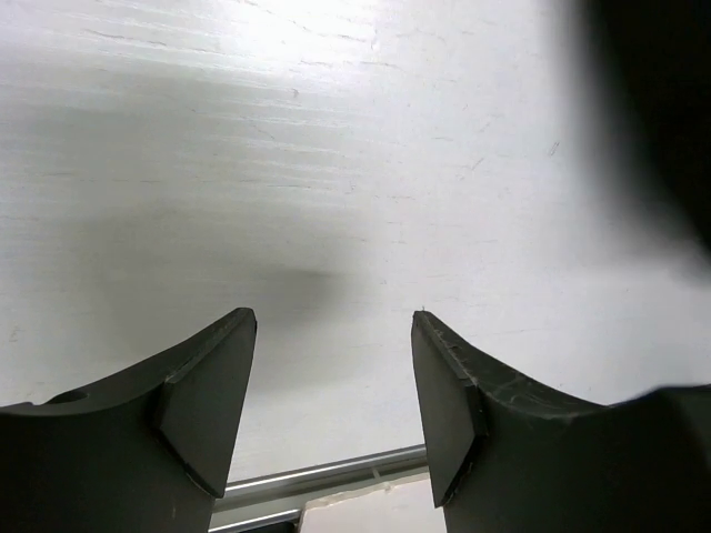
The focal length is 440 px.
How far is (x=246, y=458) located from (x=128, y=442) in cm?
19.1

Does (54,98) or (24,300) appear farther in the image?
(24,300)

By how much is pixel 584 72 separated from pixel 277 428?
0.22 m

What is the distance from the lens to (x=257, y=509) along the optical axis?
27.2cm

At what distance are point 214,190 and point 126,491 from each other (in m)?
0.11

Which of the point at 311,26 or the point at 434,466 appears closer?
the point at 434,466

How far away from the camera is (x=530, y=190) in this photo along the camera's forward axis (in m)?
0.20

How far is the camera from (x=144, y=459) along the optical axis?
0.07 metres

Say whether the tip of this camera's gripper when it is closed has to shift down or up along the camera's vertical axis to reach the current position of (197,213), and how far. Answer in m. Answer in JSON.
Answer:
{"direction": "up", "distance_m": 0.037}

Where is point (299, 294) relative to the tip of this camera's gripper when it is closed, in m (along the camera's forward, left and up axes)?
(0.042, 0.016, 0.006)

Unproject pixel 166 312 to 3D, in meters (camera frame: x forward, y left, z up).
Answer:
(0.174, 0.073, -0.017)

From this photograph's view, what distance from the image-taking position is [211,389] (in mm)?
105

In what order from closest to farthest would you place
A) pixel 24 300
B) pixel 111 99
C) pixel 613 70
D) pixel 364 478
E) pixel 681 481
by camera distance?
pixel 681 481 → pixel 111 99 → pixel 24 300 → pixel 613 70 → pixel 364 478

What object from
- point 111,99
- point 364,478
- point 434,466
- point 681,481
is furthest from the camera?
point 364,478

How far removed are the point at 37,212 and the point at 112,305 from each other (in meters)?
0.04

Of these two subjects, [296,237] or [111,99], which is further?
[296,237]

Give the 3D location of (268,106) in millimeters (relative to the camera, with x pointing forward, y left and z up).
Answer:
(146, 26, 55)

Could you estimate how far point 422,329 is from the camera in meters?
0.13

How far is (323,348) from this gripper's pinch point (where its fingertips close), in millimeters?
68

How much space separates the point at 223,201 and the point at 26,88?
0.211 ft

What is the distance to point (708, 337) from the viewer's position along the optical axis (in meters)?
0.35

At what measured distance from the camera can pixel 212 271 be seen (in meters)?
0.17

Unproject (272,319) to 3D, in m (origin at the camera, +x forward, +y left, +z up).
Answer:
(0.194, 0.033, -0.022)

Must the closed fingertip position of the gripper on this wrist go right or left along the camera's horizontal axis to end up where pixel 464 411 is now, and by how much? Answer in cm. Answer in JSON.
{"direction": "right", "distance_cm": 2.7}

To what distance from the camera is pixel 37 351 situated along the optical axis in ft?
0.54

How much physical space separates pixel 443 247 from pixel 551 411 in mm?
147

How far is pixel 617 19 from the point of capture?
17.2 centimetres
